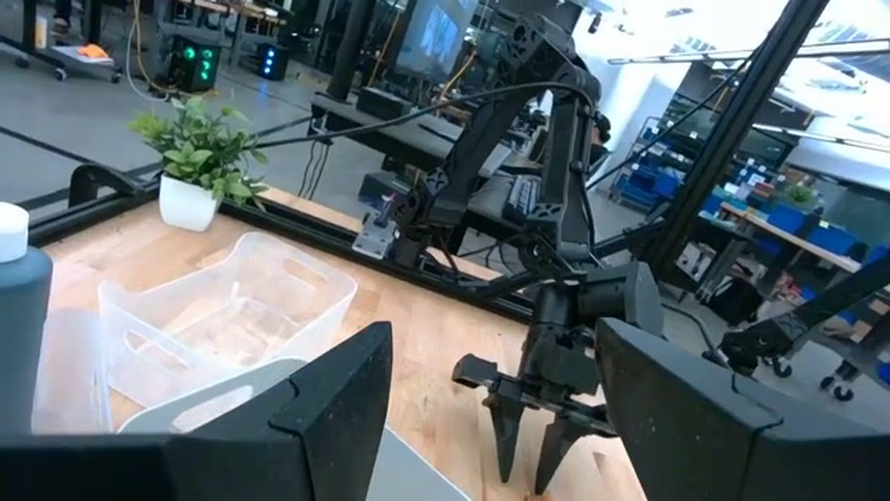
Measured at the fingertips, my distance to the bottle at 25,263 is 26.5cm.
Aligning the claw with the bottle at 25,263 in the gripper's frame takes 23.3cm to the left and 2.9cm down.
